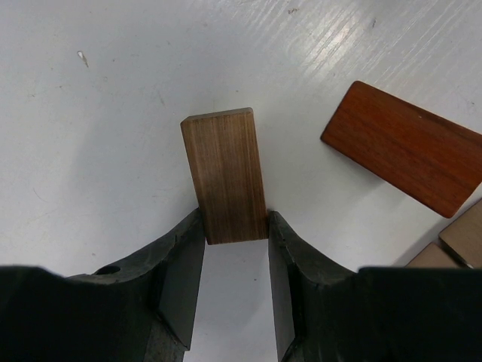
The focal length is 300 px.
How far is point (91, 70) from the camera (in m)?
0.13
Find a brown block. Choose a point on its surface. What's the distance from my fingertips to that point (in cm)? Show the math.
Where the fingertips would meet: pixel (236, 216), depth ≈ 14.9 cm
Brown block: pixel (429, 156), depth ≈ 10.6 cm
Ahead = object depth - fingertip depth = 10.6 - 14.9 = -4.3 cm
Right of the fingertips ≈ 7.1 cm
Down from the fingertips ≈ -2.7 cm
Distance = sqrt(ahead^2 + right^2 + down^2) = sqrt((-4.3)^2 + 7.1^2 + (-2.7)^2) = 8.7 cm
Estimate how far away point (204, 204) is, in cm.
13.4
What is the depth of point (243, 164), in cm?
12.7
